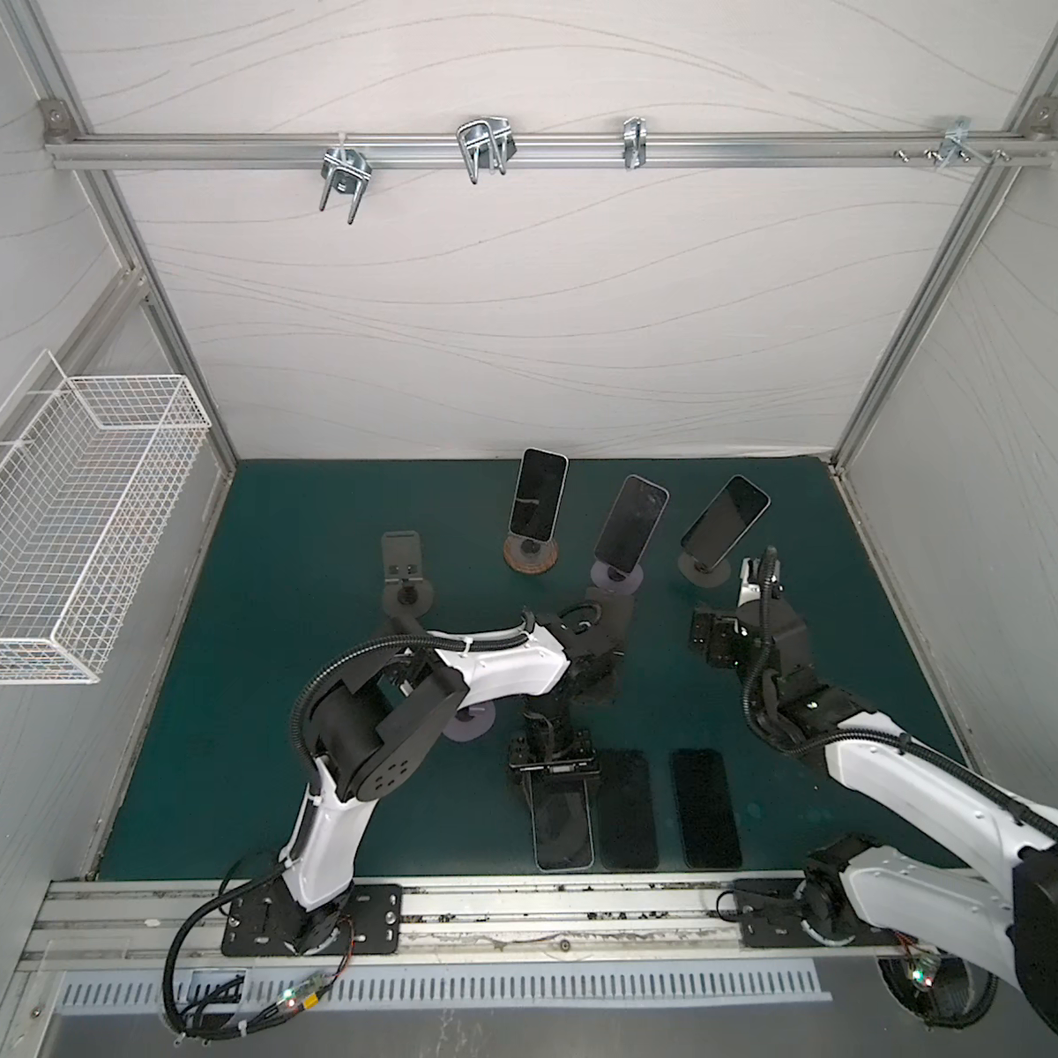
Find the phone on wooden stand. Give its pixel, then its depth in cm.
(547, 469), 100.8 cm
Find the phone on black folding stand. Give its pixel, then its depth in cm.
(709, 829), 81.6 cm
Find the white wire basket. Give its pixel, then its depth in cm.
(27, 555), 70.1 cm
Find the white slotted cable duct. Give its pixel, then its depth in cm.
(674, 984), 71.4 cm
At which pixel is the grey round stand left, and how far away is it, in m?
(406, 596), 1.058 m
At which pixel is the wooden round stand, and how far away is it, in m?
(528, 558), 1.101 m
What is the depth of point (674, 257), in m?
0.963
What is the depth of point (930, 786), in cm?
51.8
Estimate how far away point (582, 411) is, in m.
1.193
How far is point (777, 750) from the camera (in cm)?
62.4
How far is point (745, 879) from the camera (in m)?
0.775
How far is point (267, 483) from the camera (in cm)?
121.4
